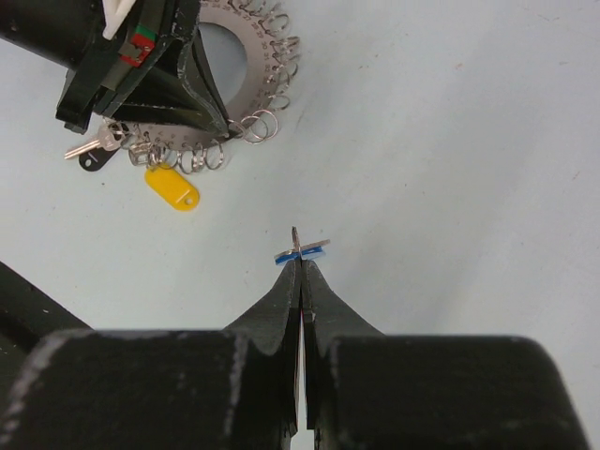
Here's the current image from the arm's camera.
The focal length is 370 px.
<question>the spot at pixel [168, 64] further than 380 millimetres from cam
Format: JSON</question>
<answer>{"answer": false}</answer>
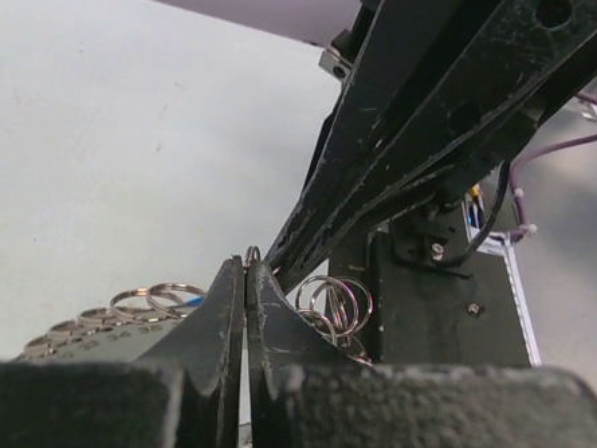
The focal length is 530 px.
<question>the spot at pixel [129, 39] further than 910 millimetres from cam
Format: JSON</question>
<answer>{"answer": false}</answer>
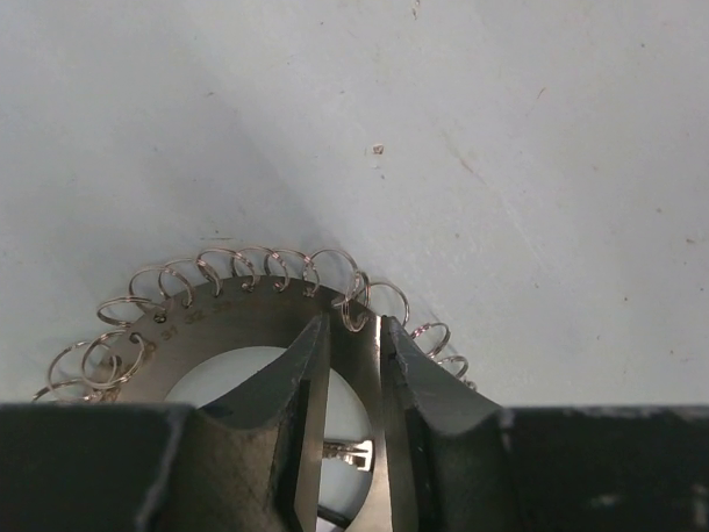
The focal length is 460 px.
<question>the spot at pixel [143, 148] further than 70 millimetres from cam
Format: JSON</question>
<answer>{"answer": true}</answer>
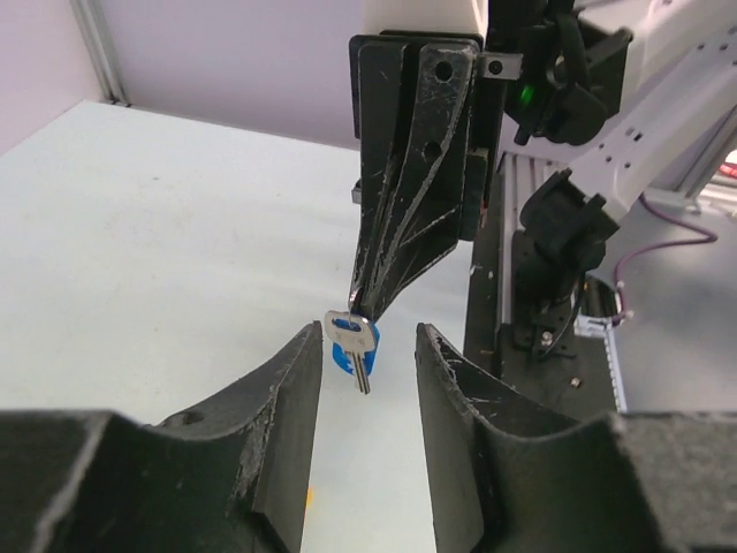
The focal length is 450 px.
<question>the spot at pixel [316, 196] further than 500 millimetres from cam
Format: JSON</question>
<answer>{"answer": true}</answer>
